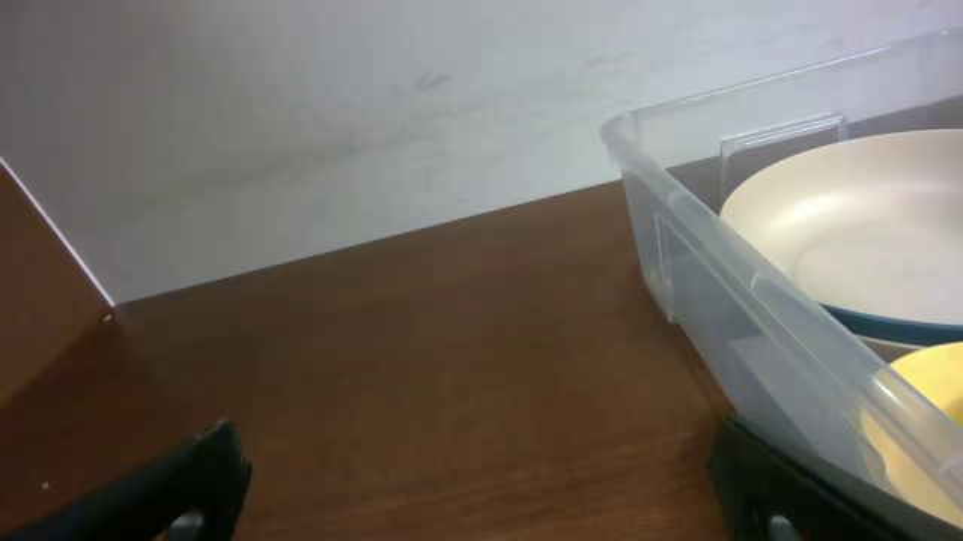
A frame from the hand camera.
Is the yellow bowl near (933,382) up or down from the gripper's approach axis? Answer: Down
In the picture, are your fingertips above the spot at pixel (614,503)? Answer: Yes
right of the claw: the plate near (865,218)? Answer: Yes
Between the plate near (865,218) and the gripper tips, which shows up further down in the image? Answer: The gripper tips
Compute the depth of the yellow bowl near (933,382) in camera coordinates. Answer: Around 205 mm
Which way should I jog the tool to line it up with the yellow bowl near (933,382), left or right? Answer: Right
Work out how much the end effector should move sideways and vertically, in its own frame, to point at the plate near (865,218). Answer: 275 mm right and 46 mm down
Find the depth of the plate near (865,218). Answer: Around 347 mm
